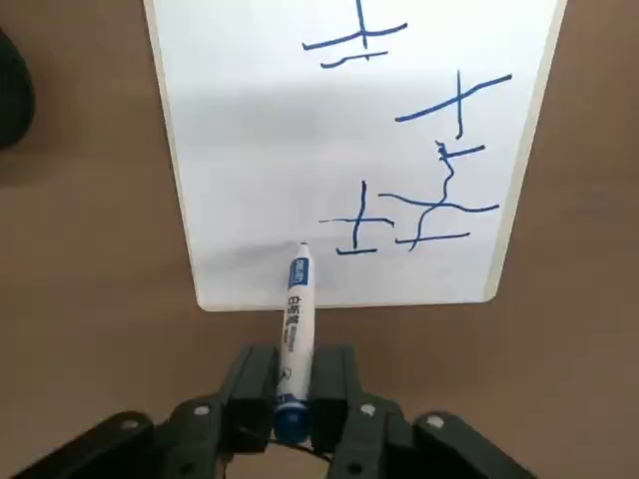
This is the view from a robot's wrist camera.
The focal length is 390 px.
The distance between the lens and the spot at pixel (434, 401) is 34 cm.
The z-distance from the camera to the spot at pixel (343, 334) is 30 cm.
The blue pen seen at (298, 329) is at a depth of 15 cm.
